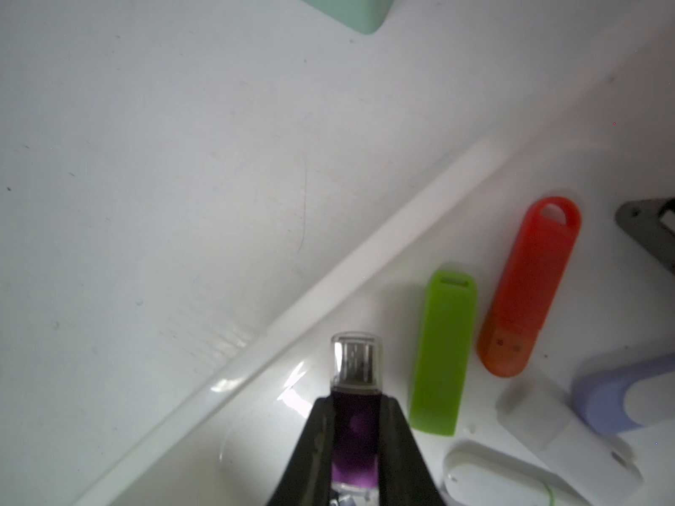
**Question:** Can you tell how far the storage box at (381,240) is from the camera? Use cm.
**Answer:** 11.3 cm

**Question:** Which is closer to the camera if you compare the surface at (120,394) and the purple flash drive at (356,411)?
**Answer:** the purple flash drive at (356,411)

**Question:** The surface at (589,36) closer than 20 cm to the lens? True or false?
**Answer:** true

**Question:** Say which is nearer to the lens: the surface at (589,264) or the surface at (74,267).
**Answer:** the surface at (589,264)

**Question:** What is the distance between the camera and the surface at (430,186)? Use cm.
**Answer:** 10.8 cm

